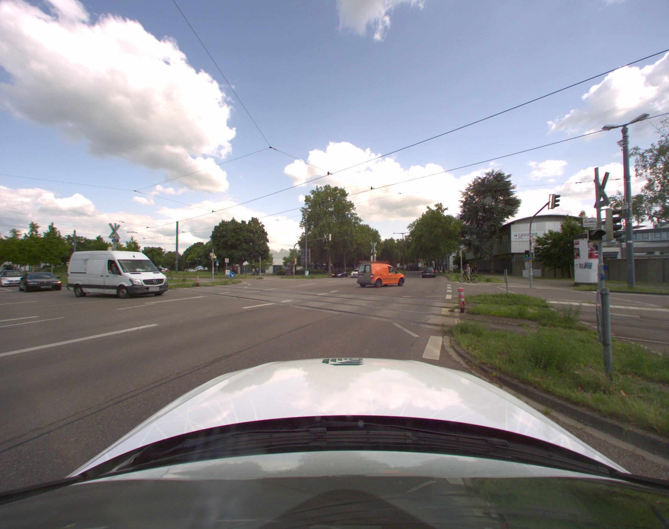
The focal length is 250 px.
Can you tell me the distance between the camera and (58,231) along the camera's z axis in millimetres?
29853

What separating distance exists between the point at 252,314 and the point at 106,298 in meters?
11.0

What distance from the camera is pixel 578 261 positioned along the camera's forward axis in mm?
20409

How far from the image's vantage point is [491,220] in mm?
45052

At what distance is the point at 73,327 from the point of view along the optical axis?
6480 millimetres

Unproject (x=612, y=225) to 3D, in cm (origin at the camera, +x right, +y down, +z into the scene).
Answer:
(977, -134, 895)

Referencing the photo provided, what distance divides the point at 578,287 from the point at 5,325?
1084 inches

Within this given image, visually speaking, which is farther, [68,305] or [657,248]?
[657,248]

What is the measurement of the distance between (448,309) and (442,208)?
39.5 meters

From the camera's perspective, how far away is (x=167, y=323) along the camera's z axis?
22.2ft

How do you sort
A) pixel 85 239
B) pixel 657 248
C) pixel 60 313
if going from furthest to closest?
1. pixel 85 239
2. pixel 657 248
3. pixel 60 313

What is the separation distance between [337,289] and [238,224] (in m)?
42.3

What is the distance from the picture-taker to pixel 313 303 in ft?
34.7

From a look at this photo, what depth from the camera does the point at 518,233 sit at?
40945 mm

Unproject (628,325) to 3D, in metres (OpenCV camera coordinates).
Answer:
(7.48, 1.59, 6.47)

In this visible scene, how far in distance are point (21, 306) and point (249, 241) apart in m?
43.8

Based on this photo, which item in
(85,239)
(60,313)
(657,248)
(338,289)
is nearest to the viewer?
(60,313)

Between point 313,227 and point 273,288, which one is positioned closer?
point 273,288

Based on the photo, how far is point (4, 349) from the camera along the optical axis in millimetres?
4775

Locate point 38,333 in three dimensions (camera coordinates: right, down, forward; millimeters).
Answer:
(-6935, 1604, 5765)

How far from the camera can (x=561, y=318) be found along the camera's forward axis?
6.68m

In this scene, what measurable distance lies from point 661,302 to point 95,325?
20325 millimetres
